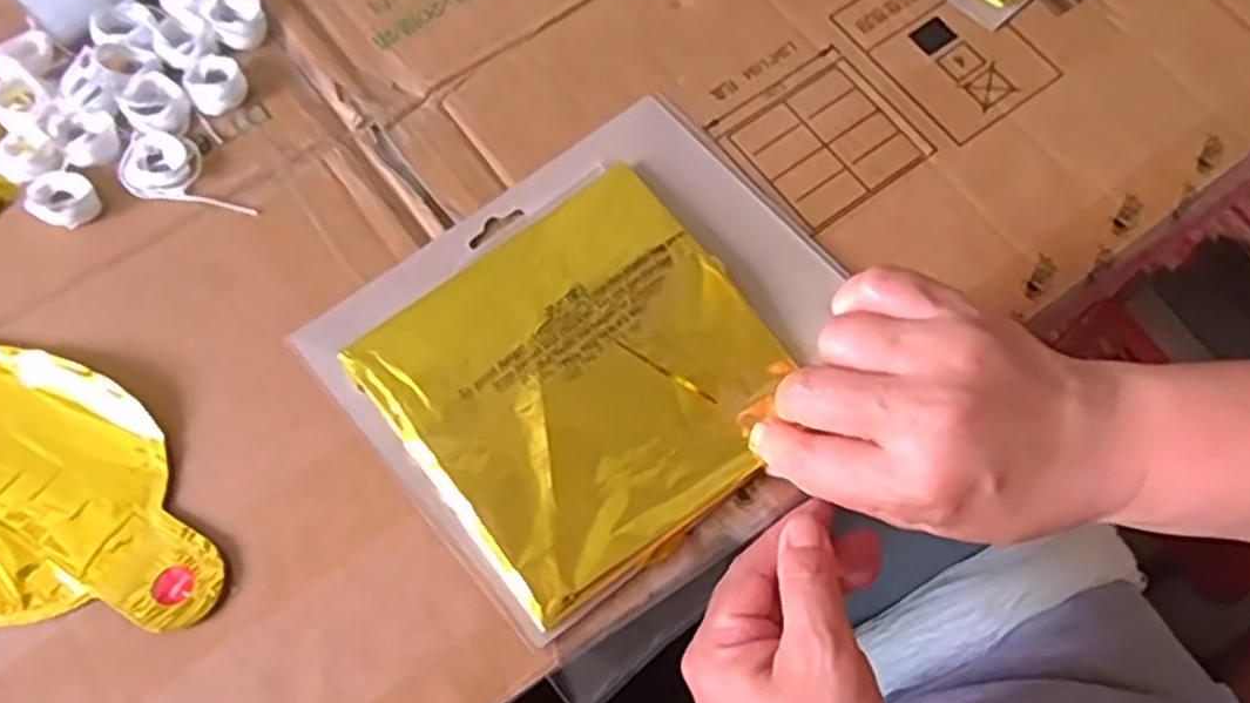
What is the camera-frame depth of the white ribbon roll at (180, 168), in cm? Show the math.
Opposite edges: (123, 187), (256, 208)
Real size across the view ~ 6.0 cm
Apparent size = sqrt((256 - 123)**2 + (208 - 187)**2) = 135 px
Focal length ~ 880 px
Depth = focal length * real size / apparent size = 880 * 6.0 / 135 = 39.1 cm
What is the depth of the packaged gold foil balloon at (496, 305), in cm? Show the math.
Opposite edges: (414, 499), (771, 206)
Real size across the view ~ 18.8 cm
Apparent size = sqrt((771 - 414)**2 + (499 - 206)**2) = 462 px
Depth = focal length * real size / apparent size = 880 * 18.8 / 462 = 35.8 cm
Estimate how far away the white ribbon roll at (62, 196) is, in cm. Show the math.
Opposite edges: (21, 201), (102, 202)
Real size across the view ~ 3.5 cm
Apparent size = sqrt((102 - 21)**2 + (202 - 201)**2) = 81 px
Depth = focal length * real size / apparent size = 880 * 3.5 / 81 = 38.0 cm
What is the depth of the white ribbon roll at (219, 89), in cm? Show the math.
Opposite edges: (203, 55), (235, 109)
Real size across the view ~ 2.8 cm
Apparent size = sqrt((235 - 203)**2 + (109 - 55)**2) = 63 px
Depth = focal length * real size / apparent size = 880 * 2.8 / 63 = 39.1 cm
